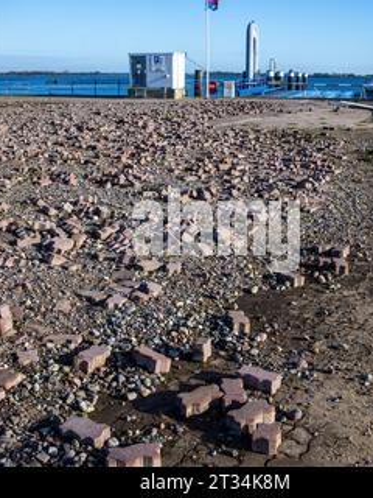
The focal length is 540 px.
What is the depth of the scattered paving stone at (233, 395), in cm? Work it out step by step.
Edge pixels: (228, 377), (228, 409)
Real size: about 23.8 cm
Size in pixels = 409 - 377 = 32 px
Distance = focal length * real size / size in pixels = 540 * 23.8 / 32 = 401.6 cm
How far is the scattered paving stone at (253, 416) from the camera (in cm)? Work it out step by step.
Edge pixels: (228, 427), (273, 406)
Real size: about 34.4 cm
Size in pixels = sqrt((273 - 228)^2 + (427 - 406)^2) = 50 px
Distance = focal length * real size / size in pixels = 540 * 34.4 / 50 = 371.5 cm
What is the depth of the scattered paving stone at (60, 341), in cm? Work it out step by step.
Edge pixels: (43, 339), (82, 341)
Real size: about 34.7 cm
Size in pixels = sqrt((82 - 43)^2 + (341 - 339)^2) = 39 px
Distance = focal length * real size / size in pixels = 540 * 34.7 / 39 = 480.5 cm
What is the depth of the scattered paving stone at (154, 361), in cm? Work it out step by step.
Edge pixels: (132, 351), (170, 370)
Real size: about 35.3 cm
Size in pixels = sqrt((170 - 132)^2 + (370 - 351)^2) = 42 px
Distance = focal length * real size / size in pixels = 540 * 35.3 / 42 = 453.9 cm
